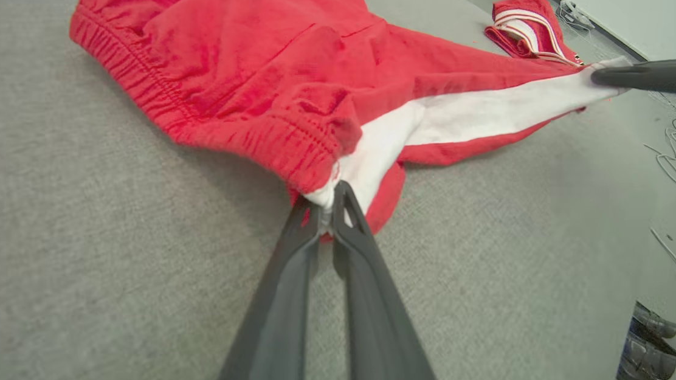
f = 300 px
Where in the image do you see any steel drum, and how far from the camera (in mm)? I'd need a view that shows the steel drum, and this one doesn't.
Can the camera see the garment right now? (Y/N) Y
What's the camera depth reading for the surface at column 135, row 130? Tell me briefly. 134mm from the camera.
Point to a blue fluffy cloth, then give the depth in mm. I can't spot any blue fluffy cloth.
